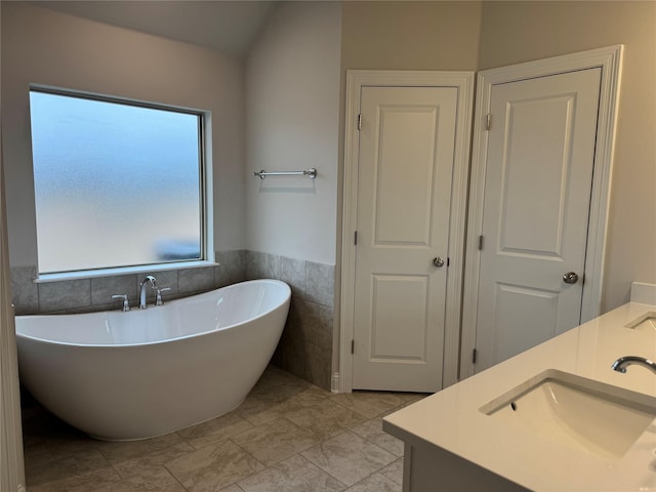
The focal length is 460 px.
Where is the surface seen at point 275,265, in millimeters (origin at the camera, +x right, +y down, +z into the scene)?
(-402, 152, 3471)

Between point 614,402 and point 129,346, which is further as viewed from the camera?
point 129,346

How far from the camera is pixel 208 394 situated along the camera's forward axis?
8.41 feet

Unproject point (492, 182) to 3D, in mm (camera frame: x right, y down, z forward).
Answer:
(990, -379, 2742)

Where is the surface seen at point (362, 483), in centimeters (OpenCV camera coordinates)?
(16, 111, 214)

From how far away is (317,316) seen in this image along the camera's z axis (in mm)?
3137

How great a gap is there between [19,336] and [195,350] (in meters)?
0.79

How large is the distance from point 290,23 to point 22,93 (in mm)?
1733

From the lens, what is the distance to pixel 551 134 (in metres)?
2.49

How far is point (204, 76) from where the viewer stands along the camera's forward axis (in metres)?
3.36

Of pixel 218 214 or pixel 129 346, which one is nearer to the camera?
pixel 129 346

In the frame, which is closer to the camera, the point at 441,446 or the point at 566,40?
the point at 441,446

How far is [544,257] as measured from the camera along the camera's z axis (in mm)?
2570

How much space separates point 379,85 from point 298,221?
1.06 metres

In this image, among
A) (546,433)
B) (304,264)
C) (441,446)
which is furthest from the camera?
(304,264)

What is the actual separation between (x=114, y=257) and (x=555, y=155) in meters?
2.83

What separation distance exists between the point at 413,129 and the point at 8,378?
2384mm

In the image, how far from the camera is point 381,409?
286 centimetres

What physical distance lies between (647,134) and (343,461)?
2171 millimetres

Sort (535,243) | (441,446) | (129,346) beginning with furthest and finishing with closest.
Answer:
(535,243) → (129,346) → (441,446)

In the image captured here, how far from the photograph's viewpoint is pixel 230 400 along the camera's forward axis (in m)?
2.74

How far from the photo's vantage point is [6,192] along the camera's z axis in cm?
257

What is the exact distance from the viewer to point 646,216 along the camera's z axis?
219cm
